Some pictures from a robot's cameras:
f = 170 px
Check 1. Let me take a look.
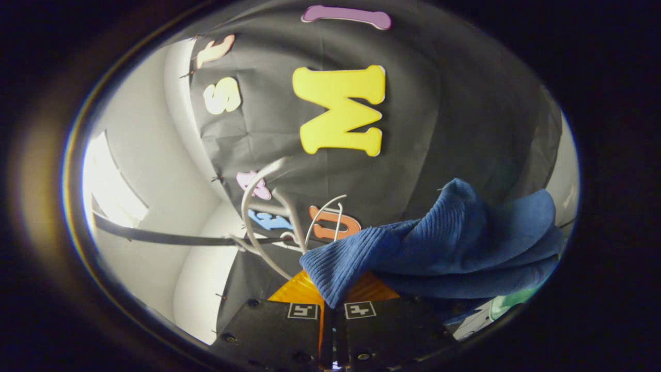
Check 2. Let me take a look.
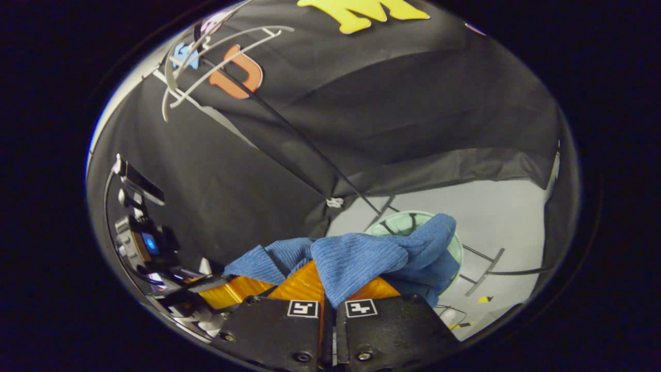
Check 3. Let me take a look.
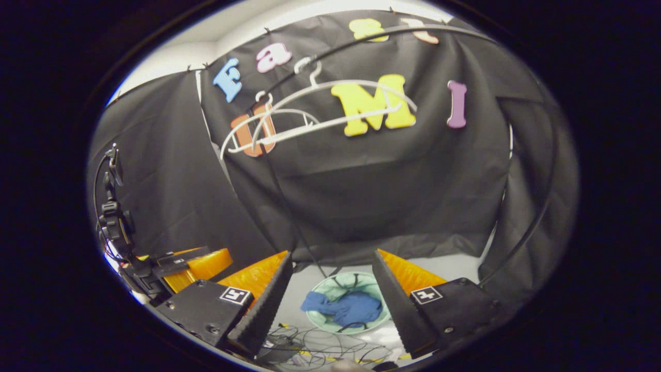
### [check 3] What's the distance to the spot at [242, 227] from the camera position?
~98.2cm

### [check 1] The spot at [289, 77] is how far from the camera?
~44.1cm

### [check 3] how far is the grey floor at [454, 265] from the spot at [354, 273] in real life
~69.0cm

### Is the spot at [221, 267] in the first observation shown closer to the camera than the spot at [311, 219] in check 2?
No

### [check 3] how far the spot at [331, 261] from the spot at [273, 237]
~45.7cm

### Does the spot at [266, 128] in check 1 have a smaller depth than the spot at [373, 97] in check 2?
No

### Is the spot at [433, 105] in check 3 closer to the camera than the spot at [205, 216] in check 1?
Yes

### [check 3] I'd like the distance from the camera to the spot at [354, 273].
~65.1cm

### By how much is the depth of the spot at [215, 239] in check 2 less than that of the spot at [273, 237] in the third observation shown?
26.8cm

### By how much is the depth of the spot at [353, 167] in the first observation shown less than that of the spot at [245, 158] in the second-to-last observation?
17.8cm

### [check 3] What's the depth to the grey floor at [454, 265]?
~72.8cm

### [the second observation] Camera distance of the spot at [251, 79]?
~45.6cm

